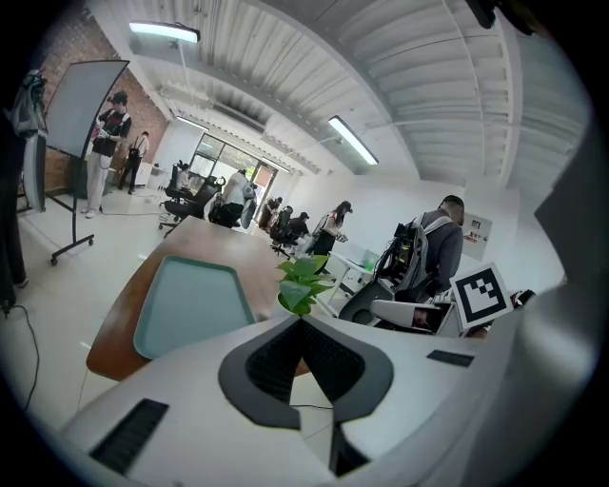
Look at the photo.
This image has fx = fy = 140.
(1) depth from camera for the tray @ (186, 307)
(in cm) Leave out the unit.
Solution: 25.5
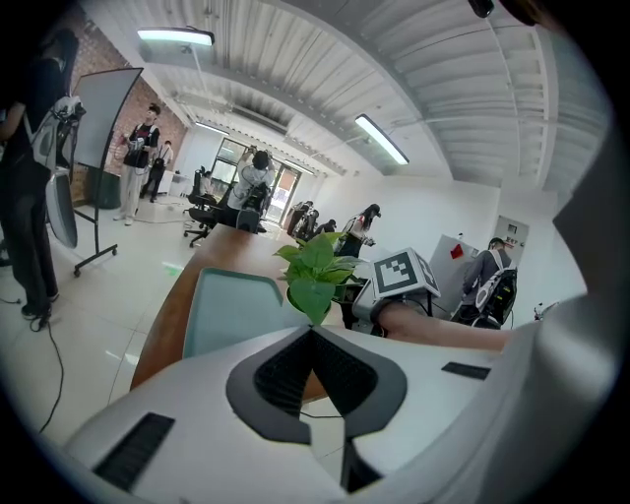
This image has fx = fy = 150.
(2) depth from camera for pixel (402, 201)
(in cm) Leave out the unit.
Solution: 304.0
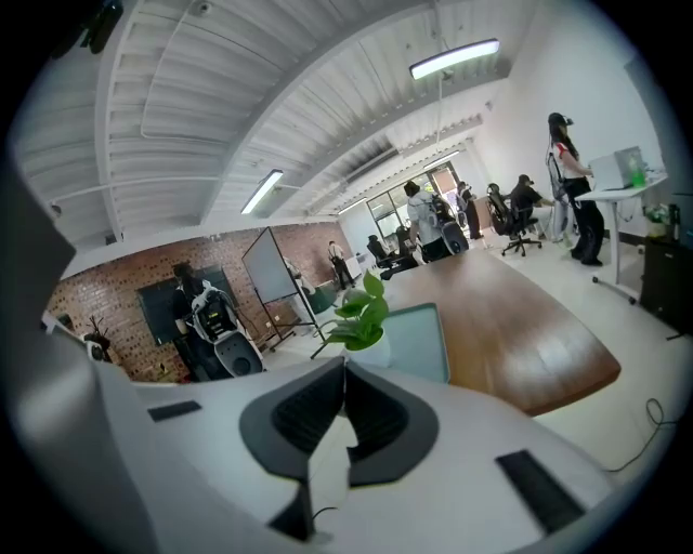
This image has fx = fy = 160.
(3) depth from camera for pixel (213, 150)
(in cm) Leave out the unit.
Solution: 146.2
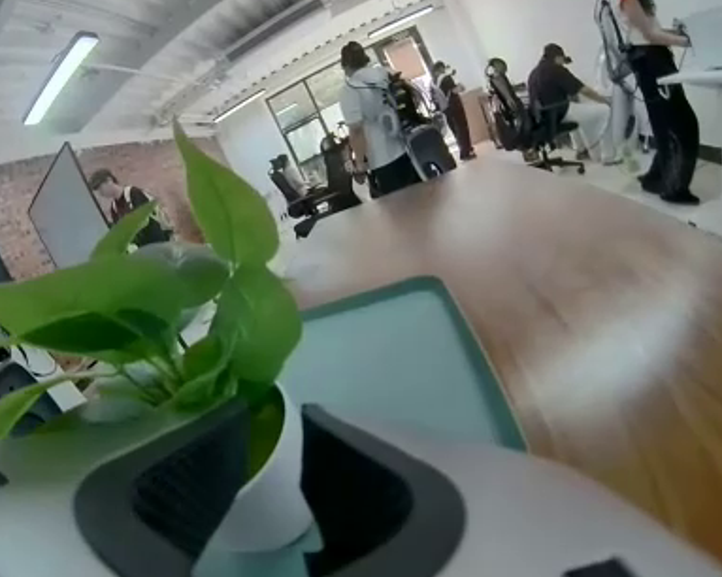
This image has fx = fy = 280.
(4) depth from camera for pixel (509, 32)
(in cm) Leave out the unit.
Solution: 331.0
